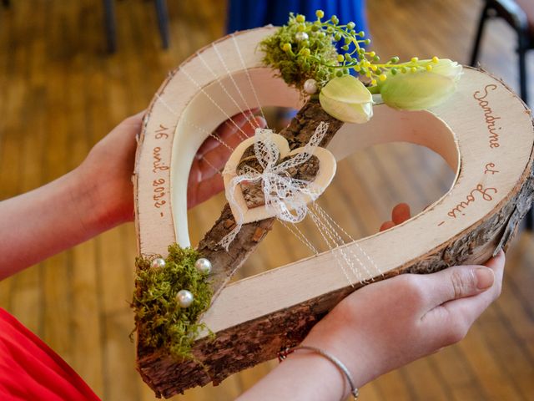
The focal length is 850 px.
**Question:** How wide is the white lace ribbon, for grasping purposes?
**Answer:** 0.060 m

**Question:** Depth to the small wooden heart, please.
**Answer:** 0.569 m

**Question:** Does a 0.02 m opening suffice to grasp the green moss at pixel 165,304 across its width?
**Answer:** no

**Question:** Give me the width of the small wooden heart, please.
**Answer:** 0.076 m

